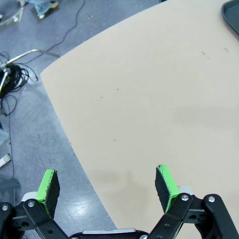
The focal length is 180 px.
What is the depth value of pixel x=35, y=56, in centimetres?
156.8cm

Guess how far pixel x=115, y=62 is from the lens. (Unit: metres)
0.360m

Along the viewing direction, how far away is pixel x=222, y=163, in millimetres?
281mm

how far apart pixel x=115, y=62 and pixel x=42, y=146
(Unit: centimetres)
121.6cm

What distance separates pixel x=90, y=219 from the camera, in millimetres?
1170mm

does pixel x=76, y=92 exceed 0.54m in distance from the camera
no

